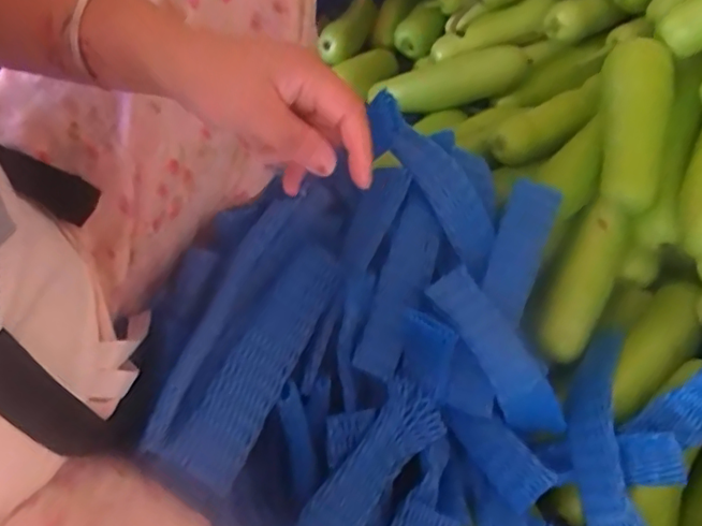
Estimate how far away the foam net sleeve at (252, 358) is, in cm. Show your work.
Endpoints: (335, 263), (191, 477)
Physical size ≈ 20.9 cm
Size in the image = √((335 - 191)² + (477 - 263)²) = 258 px
Focal length ≈ 610 px
Depth = focal length × physical size / size in the image = 610 × 20.9 / 258 = 49.4 cm
